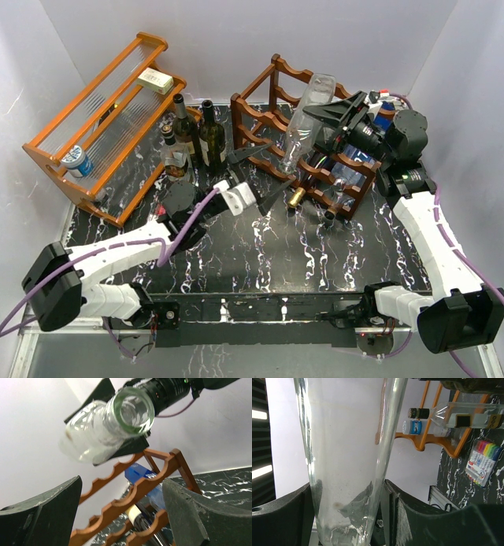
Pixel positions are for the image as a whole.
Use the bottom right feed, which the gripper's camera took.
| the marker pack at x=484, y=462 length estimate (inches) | 6 |
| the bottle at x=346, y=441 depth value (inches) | 3 |
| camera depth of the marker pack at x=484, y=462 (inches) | 19 |
